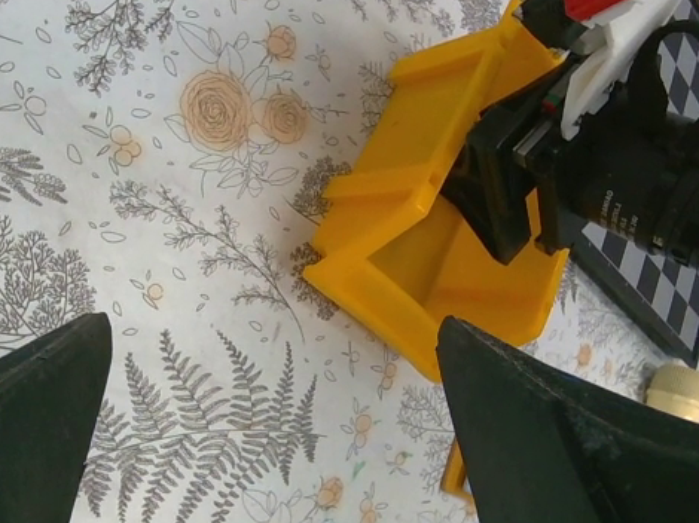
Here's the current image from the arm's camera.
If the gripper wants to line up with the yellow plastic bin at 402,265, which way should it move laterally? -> Right.
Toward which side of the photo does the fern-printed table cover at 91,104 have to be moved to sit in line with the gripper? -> Right.
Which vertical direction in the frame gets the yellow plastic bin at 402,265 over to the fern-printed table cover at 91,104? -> Up.
